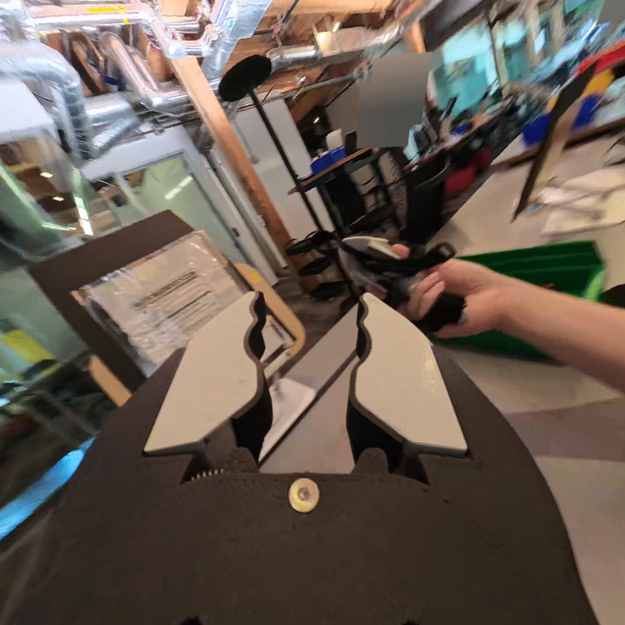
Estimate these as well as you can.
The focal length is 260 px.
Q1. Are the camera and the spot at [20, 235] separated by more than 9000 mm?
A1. No.

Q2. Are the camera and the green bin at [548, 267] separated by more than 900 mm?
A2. No.

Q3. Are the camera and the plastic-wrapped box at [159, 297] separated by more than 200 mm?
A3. Yes.

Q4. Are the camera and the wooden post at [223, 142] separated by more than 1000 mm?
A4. Yes.

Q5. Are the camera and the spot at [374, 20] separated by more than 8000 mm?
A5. No.

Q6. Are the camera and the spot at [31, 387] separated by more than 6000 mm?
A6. No.

